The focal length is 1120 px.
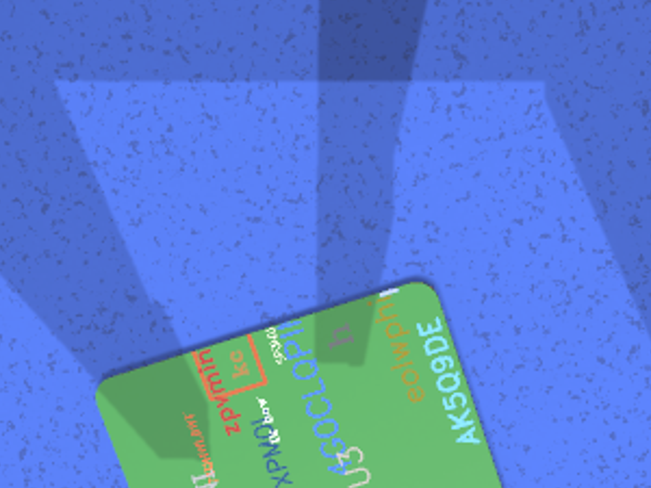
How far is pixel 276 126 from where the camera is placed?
0.165 m

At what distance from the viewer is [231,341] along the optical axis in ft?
0.560

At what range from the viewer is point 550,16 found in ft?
0.512

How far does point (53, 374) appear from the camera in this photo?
0.581ft

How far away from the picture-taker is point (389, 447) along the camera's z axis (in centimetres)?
16.9
